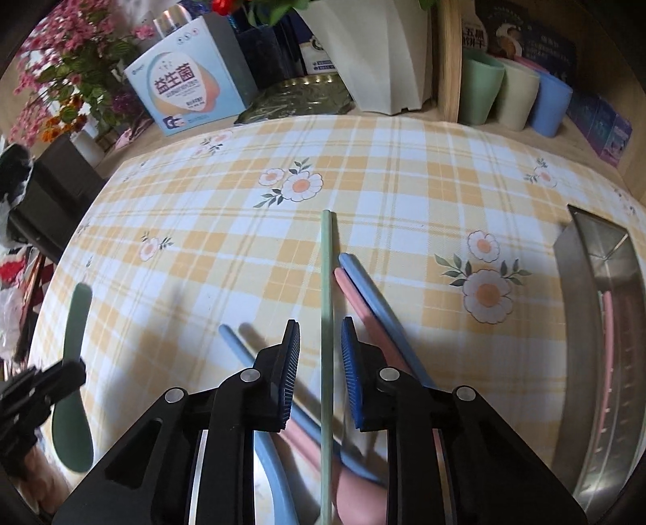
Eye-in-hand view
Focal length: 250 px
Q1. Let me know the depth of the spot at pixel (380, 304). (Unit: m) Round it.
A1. It's about 0.14 m away.

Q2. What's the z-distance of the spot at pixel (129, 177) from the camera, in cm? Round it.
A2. Roughly 36 cm.

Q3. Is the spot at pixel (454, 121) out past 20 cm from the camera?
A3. yes

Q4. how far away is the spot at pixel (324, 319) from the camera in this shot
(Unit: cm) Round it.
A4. It's about 15 cm away.

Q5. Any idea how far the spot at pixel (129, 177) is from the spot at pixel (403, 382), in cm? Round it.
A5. Around 53 cm.

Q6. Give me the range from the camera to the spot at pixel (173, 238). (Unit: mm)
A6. Around 222 mm.

